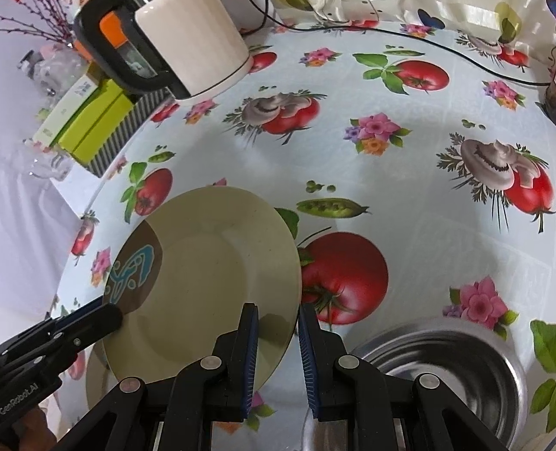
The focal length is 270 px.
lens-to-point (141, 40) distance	25 cm.
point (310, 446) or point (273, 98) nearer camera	Point (310, 446).
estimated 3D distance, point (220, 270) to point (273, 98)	23 cm.
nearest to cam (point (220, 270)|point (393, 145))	Point (220, 270).
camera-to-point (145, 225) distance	18 cm.
